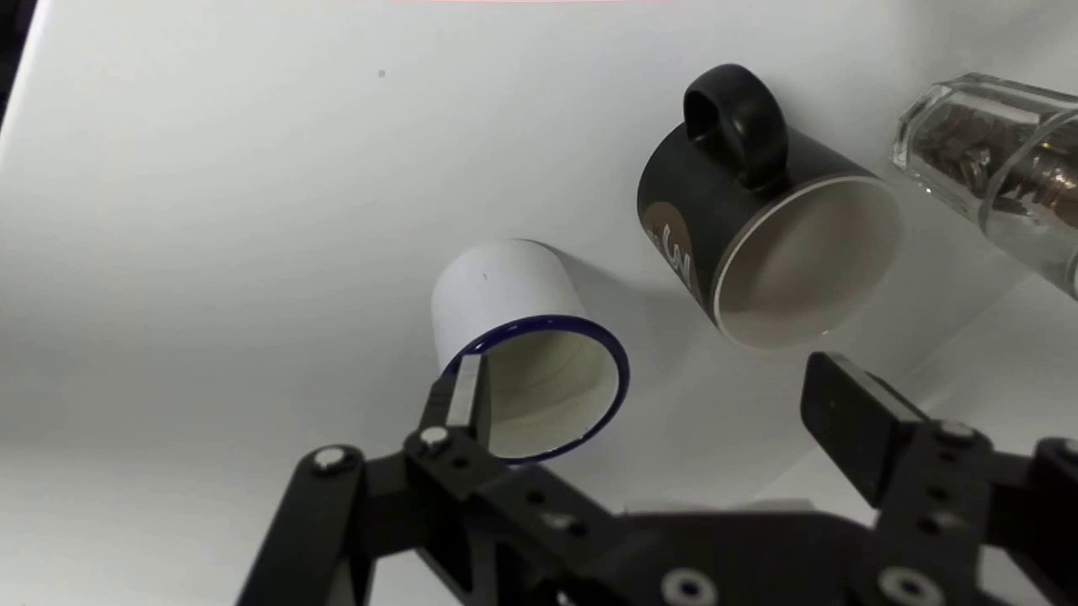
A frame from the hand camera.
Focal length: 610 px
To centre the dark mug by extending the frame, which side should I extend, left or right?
Right
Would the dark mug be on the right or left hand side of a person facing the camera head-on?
Left
